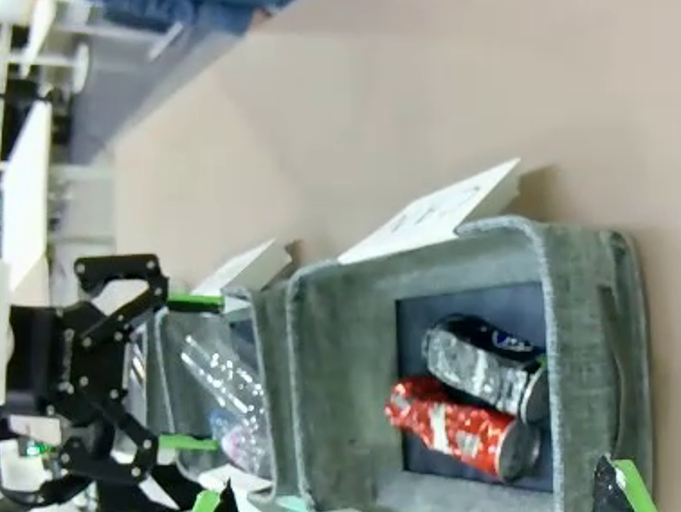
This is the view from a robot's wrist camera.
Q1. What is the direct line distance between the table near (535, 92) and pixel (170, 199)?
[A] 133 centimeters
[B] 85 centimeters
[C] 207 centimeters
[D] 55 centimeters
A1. B

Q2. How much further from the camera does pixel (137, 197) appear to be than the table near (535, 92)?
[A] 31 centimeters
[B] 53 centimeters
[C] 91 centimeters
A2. C

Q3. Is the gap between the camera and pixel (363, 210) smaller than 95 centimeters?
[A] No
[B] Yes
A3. B

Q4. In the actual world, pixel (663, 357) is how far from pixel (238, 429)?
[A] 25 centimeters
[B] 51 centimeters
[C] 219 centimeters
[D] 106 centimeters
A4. B

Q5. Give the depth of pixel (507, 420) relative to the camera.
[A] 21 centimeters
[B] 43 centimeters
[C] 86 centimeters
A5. B

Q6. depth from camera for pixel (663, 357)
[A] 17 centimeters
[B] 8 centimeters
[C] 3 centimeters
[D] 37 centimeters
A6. D

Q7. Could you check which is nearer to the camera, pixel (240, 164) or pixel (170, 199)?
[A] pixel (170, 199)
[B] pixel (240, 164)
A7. B

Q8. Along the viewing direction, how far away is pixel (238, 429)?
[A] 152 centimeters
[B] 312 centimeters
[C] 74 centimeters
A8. C

